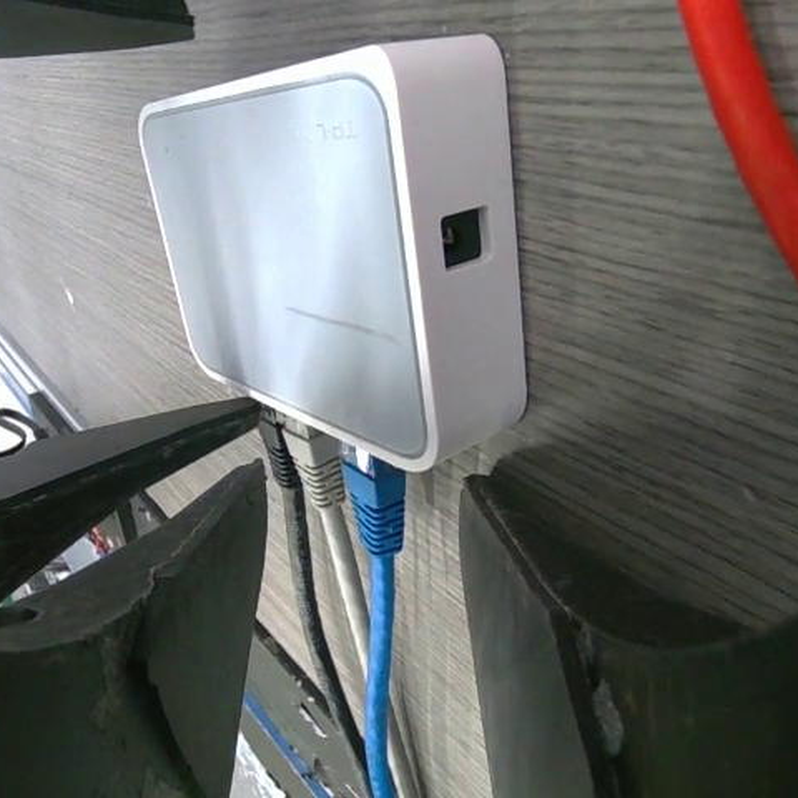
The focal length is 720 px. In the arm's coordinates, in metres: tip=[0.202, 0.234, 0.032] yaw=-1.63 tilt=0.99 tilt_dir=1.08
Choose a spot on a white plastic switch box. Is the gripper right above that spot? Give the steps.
White plastic switch box: at (328, 165)
Spot straight below the gripper: (374, 474)
Error right in the picture ≈ 0.000 m
Error up in the picture ≈ 0.065 m
Picture right, in the arm's axes = (cos(yaw), sin(yaw)) = (cos(-1.63), sin(-1.63)) = (-0.059, -0.998)
Picture up, in the arm's axes = (-sin(yaw), cos(yaw)) = (0.998, -0.059)
Move = error right × picture right + error up × picture up = 0.000 × (-0.059, -0.998) + 0.065 × (0.998, -0.059) = (0.065, -0.004) m
Goal = tip + move = (0.202, 0.234) + (0.065, -0.004) = (0.267, 0.230) m
Length of the move = √(0.065² + (-0.004)²) = 0.065 m
Lined up (within 0.02 m)? 0.065 ≥ 0.02, so no
